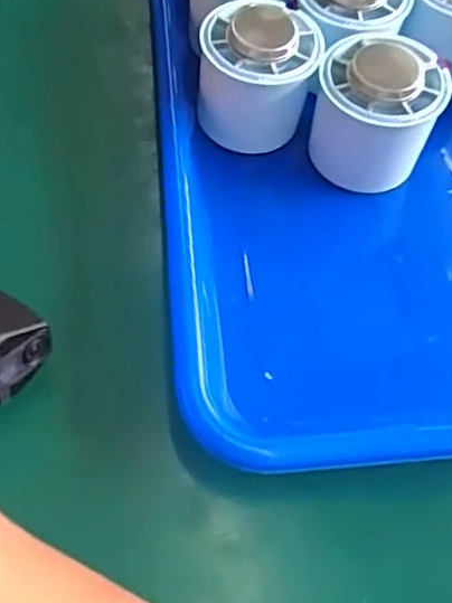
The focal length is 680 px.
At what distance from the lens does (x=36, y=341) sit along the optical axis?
249 mm

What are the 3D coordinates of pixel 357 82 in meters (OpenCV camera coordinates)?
(0.056, -0.092, 0.278)

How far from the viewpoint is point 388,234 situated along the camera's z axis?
1.017 ft

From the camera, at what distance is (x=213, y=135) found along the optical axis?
321 mm

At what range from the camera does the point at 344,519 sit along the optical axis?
261mm

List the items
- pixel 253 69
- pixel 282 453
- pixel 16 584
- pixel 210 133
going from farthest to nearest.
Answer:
pixel 210 133 > pixel 253 69 > pixel 282 453 > pixel 16 584

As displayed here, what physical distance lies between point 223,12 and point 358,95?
74 millimetres

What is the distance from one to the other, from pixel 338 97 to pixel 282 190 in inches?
2.20

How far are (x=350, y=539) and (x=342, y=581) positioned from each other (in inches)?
0.52

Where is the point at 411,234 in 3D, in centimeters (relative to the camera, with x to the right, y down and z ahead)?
(8.3, -3.1, 31.1)

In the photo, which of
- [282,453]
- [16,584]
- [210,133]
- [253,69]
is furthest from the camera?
[210,133]

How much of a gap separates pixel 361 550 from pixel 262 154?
0.17 meters

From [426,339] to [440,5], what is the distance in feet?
0.51

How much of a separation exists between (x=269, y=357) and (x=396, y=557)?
81mm

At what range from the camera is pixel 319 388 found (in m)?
0.28

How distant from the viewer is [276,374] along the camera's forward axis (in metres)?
0.28

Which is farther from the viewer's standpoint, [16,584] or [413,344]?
[413,344]

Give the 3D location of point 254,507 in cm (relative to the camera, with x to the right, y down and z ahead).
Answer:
(1.0, 7.2, 26.3)

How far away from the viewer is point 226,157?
1.076ft

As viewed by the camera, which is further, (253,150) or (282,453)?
(253,150)

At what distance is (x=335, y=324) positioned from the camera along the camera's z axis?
29.1 cm

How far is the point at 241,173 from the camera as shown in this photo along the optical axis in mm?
325

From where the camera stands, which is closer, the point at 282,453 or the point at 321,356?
the point at 282,453
